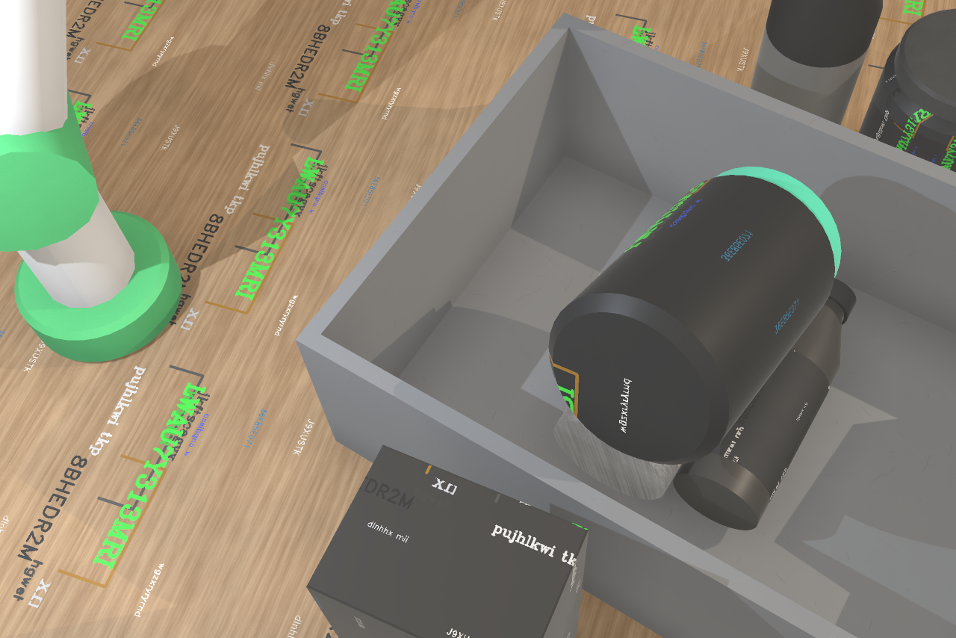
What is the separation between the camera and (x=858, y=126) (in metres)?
0.726

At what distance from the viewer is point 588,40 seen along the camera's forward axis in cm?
62.1

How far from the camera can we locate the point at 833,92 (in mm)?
621

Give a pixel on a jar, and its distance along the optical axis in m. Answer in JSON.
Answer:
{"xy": [696, 315], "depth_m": 0.440}

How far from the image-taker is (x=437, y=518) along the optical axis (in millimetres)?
428

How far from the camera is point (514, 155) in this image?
0.640 meters

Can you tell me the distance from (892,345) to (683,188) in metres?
0.159

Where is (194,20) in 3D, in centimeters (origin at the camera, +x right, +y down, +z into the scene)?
(-21.6, -22.8, 81.1)

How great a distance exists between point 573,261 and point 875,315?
0.187 m

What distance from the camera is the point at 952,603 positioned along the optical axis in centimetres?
55.6

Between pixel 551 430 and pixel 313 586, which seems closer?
pixel 313 586

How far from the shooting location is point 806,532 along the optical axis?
57.9cm

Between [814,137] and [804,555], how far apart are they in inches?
8.92

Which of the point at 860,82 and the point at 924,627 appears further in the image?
the point at 860,82

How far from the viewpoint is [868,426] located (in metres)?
0.609

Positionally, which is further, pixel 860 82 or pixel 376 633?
pixel 860 82

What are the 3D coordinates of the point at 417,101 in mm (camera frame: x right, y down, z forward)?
(-43, -155, 758)

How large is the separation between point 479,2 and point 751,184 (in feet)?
1.199
